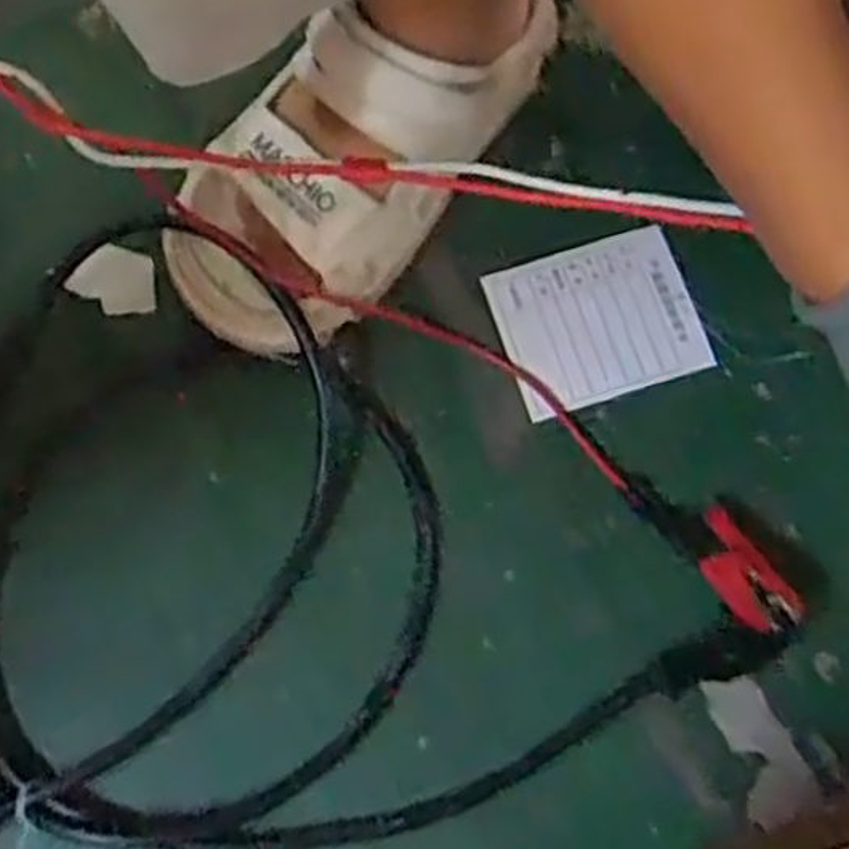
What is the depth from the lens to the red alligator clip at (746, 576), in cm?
56.0
